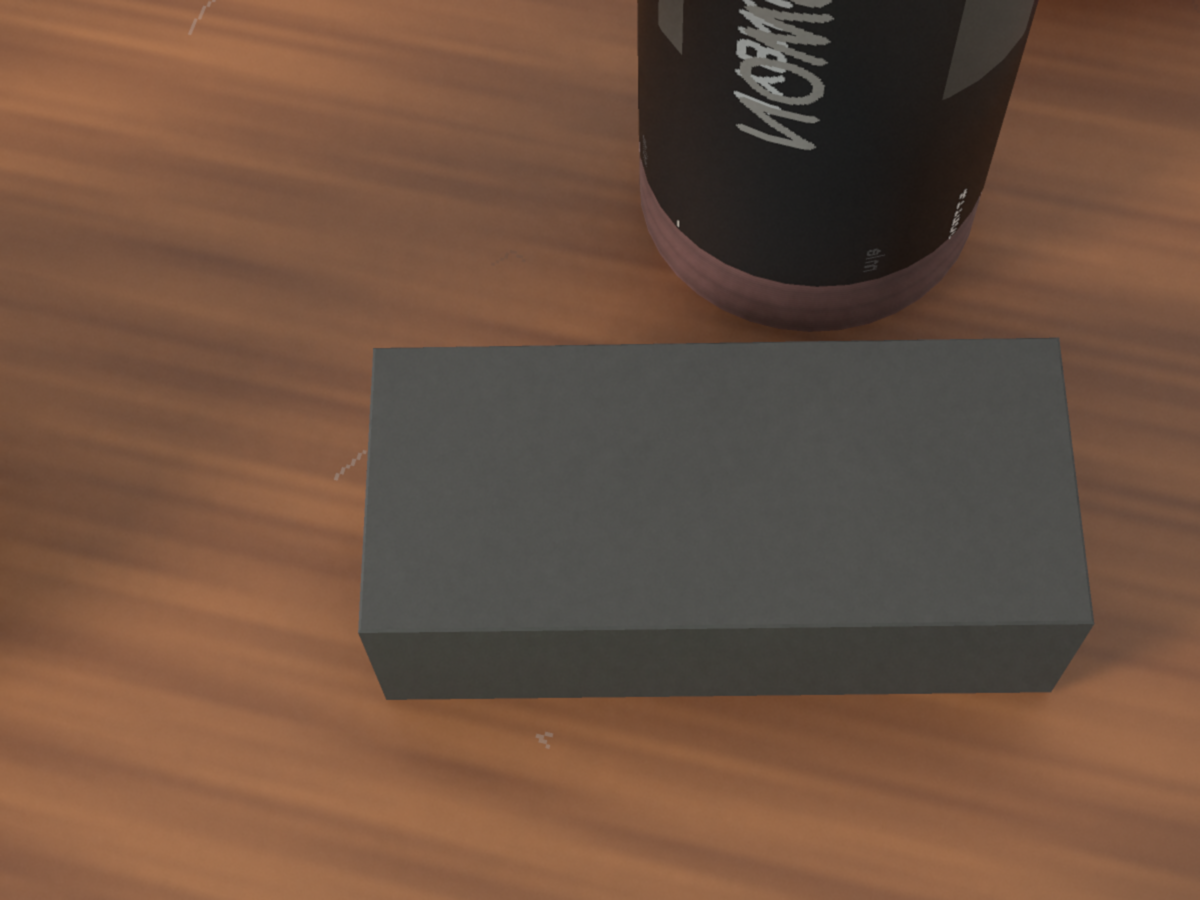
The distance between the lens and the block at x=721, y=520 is 10.3 in.
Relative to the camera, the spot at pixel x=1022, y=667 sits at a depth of 10.7 in.
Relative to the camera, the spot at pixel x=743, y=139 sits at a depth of 10.5 in.
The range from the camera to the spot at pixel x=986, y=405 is 10.6 in.
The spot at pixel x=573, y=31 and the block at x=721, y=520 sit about 4.5 in from each other.
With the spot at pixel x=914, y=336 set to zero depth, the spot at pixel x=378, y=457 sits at -1.6 in.
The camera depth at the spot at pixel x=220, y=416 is 12.0 in.
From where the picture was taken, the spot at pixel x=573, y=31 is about 13.3 in away.
